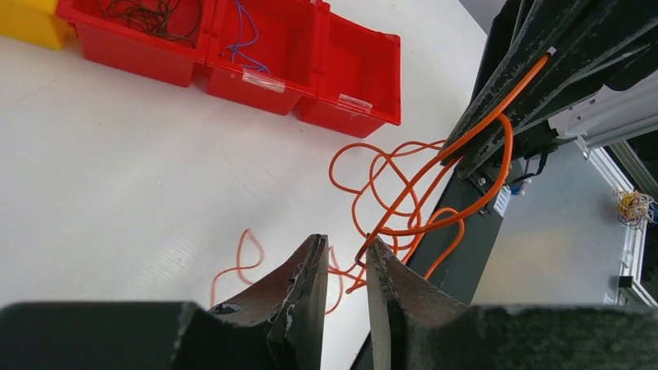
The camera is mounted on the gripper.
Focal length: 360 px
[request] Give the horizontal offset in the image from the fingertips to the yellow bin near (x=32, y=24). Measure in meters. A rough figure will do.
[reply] 0.28 m to the left
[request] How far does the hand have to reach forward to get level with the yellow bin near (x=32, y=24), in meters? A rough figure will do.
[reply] around 0.24 m
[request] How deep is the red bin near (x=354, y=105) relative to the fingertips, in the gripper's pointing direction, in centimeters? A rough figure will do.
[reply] around 27 cm
